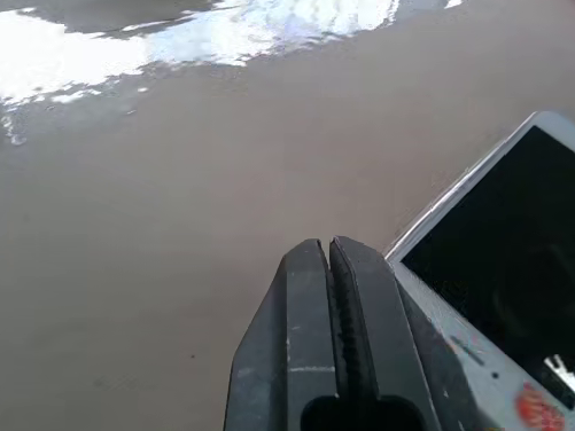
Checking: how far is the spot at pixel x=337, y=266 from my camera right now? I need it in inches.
3.2 inches
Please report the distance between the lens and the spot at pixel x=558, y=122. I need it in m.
0.178 meters
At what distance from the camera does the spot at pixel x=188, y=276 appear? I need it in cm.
11.3 centimeters
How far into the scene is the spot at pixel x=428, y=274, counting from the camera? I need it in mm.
120 millimeters
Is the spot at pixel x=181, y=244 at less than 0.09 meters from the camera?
No
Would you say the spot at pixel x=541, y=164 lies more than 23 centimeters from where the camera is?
No
